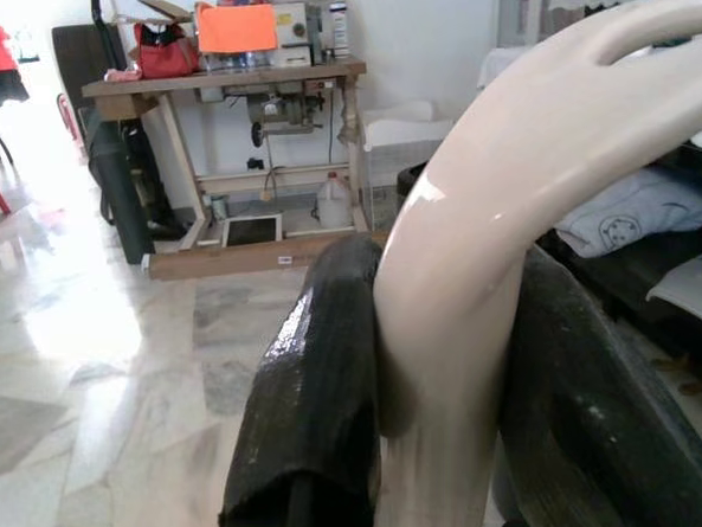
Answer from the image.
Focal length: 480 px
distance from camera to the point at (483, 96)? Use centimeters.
6.6 cm
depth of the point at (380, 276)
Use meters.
0.068 m
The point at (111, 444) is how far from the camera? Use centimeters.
112.1 cm
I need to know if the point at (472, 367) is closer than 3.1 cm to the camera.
No
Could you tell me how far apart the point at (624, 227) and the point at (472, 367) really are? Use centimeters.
93.0 cm
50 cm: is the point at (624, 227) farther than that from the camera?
Yes
